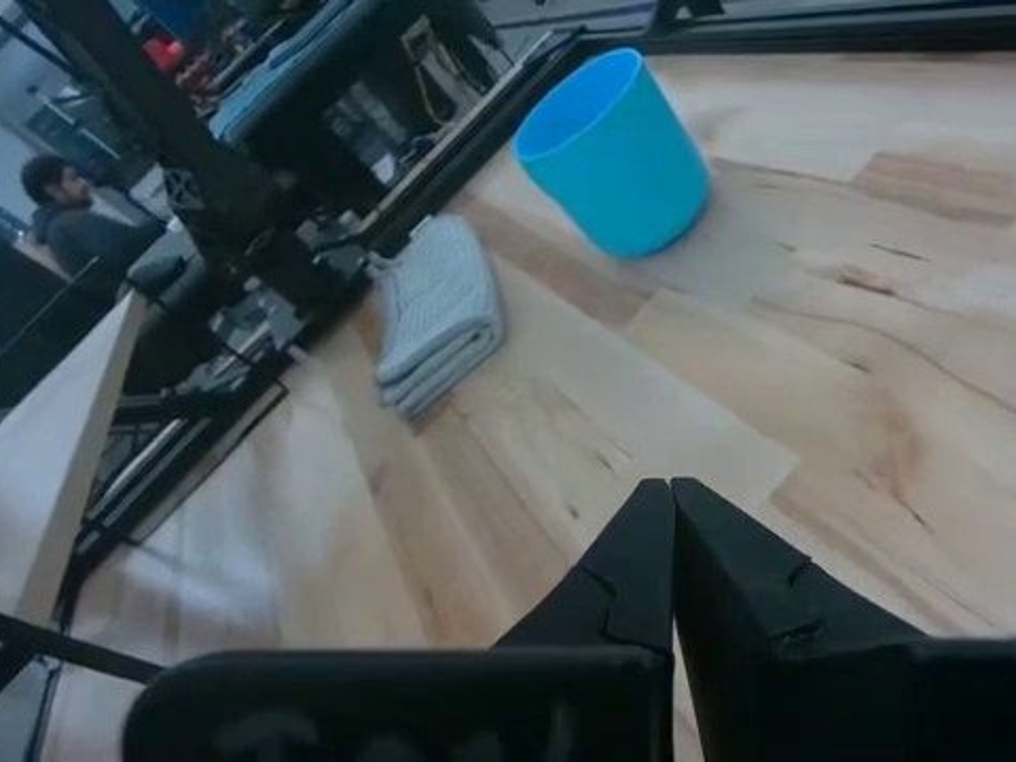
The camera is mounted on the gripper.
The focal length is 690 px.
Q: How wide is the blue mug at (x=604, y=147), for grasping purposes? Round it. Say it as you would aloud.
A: Eight centimetres.
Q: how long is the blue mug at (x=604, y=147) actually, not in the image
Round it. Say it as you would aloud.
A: Twelve centimetres.
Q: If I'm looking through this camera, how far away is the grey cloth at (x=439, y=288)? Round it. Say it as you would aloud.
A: Fifty-three centimetres.
